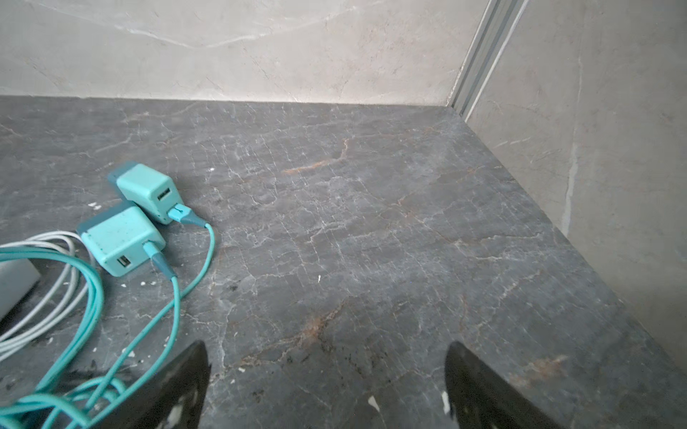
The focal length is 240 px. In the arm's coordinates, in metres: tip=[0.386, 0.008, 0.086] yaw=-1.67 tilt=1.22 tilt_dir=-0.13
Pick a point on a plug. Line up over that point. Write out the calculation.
Plug: at (115, 233)
Where the gripper would land: (317, 391)
Offset right in the image ≈ -0.157 m
Offset up in the image ≈ 0.089 m
Image right, in the arm's axes = (cos(yaw), sin(yaw)) = (cos(-1.67), sin(-1.67)) = (-0.099, -0.995)
Image up, in the arm's axes = (-sin(yaw), cos(yaw)) = (0.995, -0.099)
Move = offset right × image right + offset up × image up = -0.157 × (-0.099, -0.995) + 0.089 × (0.995, -0.099) = (0.104, 0.147) m
New position = tip + move = (0.386, 0.008) + (0.104, 0.147) = (0.490, 0.155) m
Length of the move = √(0.104² + 0.147²) = 0.180 m
Lined up before the move (within 0.02 m)? 0.180 ≥ 0.02, so no
